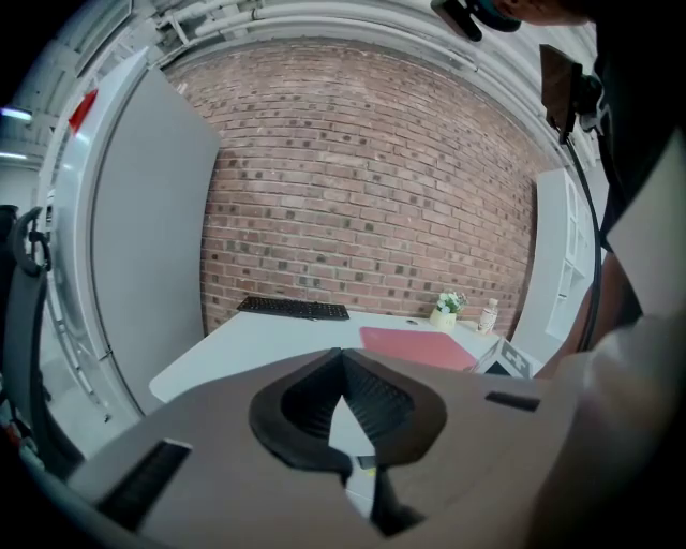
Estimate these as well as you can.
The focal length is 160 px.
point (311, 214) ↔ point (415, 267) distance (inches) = 22.0
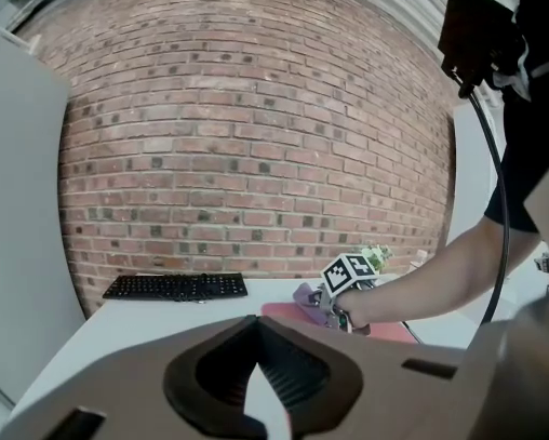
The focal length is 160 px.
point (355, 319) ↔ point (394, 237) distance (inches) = 28.1
